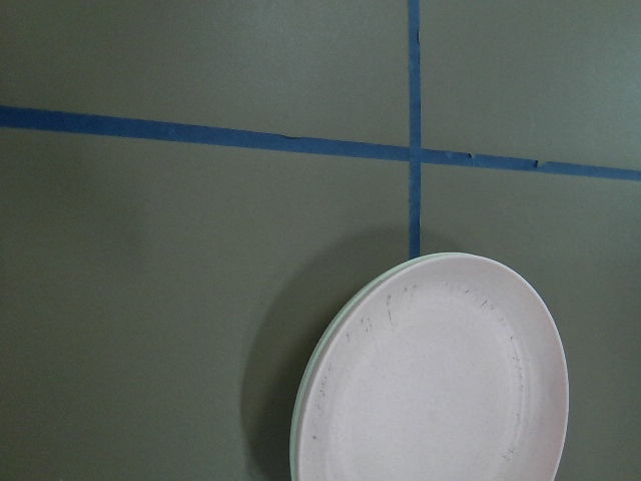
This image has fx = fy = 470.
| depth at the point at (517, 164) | 374 mm |
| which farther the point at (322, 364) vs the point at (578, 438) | The point at (578, 438) |
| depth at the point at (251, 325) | 279 mm |
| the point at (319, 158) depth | 297 mm |
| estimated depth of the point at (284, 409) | 290 mm |
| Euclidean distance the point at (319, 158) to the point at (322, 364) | 127 mm |
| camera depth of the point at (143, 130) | 250 mm |
